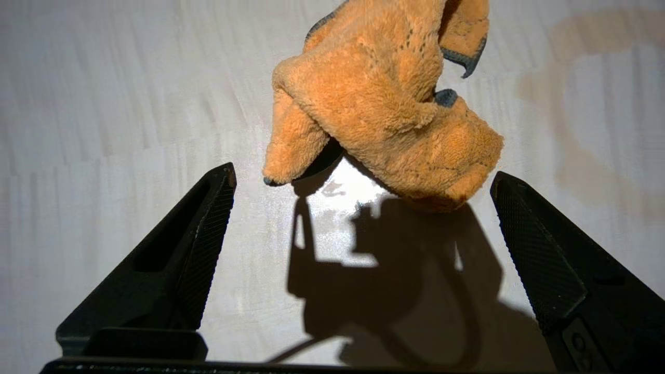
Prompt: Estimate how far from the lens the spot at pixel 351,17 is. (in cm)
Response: roughly 15.8 centimetres

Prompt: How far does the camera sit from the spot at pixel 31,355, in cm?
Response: roughly 25.0 centimetres

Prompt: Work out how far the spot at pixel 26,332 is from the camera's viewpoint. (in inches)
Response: roughly 9.9 inches

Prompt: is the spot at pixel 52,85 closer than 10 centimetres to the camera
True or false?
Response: false

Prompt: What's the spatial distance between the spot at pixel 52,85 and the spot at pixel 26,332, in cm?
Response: roughly 18.8 centimetres

